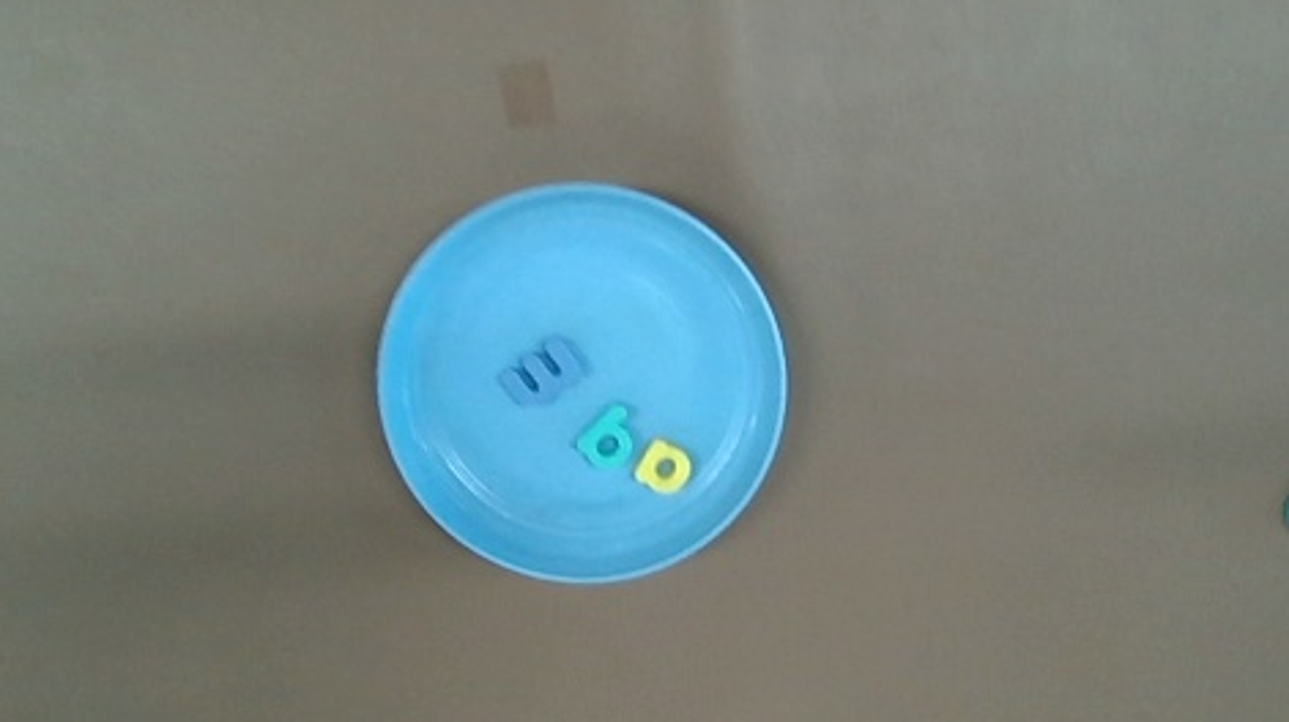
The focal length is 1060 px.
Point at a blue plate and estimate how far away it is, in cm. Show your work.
Position in the image: (584, 367)
Endpoints: (379, 382), (784, 382)
Size in the image = 784 - 379 = 405 px
Actual size ≈ 19.8 cm
Distance = focal length × actual size / size in the image = 1060 × 19.8 / 405 = 51.8 cm
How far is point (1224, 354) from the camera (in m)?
0.544
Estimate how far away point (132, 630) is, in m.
0.562
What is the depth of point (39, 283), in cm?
52.7
